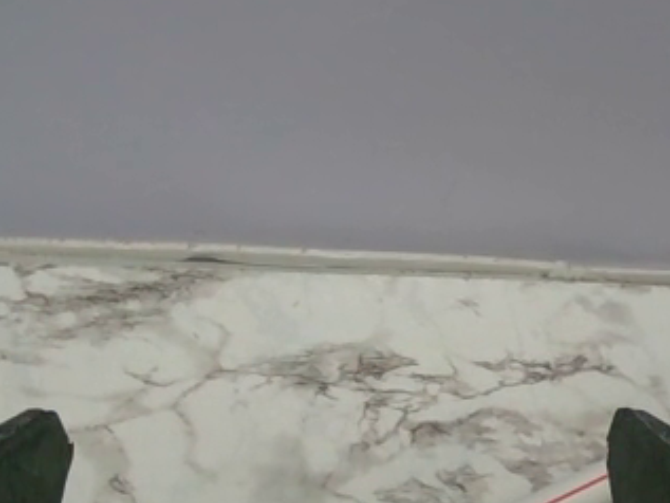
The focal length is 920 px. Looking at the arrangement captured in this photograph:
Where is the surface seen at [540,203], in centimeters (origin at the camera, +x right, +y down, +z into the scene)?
(14.3, -3.2, 63.5)

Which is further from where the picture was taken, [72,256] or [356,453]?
[72,256]

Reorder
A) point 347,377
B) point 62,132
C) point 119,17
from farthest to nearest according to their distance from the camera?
point 347,377, point 62,132, point 119,17

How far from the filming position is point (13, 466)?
4.98 inches

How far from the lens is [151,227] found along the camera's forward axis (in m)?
0.622

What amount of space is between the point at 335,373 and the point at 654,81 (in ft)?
0.872

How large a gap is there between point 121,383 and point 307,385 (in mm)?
113

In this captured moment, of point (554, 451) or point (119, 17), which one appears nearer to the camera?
point (119, 17)

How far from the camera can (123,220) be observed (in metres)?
0.615

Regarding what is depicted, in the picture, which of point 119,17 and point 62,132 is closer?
point 119,17

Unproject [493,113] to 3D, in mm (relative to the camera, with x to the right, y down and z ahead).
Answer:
(97, -84, 562)

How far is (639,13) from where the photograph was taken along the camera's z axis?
50.8 centimetres

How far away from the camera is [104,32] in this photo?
49.6 centimetres

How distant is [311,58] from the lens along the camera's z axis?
0.519 meters

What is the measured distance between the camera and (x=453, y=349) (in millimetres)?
611

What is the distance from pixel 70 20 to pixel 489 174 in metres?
0.275

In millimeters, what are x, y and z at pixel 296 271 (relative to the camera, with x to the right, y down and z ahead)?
(-25, 15, 632)

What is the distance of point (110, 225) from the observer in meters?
0.616

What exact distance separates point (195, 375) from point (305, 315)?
86 mm

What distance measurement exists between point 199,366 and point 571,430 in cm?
24.3

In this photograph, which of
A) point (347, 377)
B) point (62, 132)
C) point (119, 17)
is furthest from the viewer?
point (347, 377)

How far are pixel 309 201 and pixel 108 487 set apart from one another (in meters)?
0.224

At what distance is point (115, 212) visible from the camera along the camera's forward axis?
607 mm
